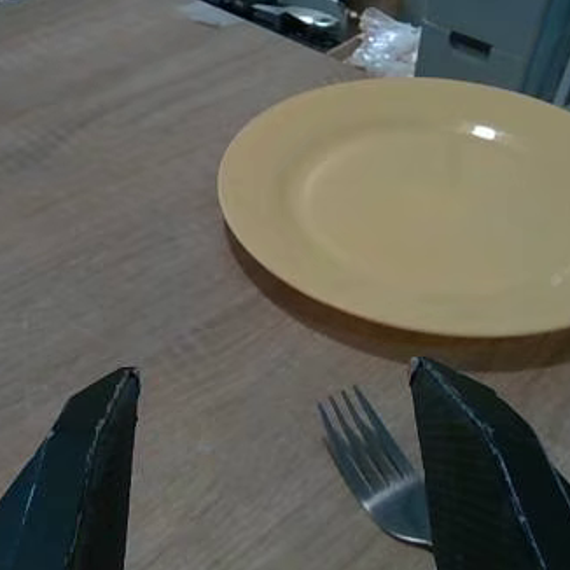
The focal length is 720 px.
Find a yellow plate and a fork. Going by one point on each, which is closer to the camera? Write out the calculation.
Yellow plate: pixel (430, 205), depth: about 34.0 cm
Fork: pixel (373, 465), depth: about 23.9 cm
Comparison: 23.9 < 34.0
Closer to the camera: fork
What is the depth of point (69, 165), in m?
0.383
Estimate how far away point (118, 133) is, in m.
0.407
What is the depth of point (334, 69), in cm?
45.5
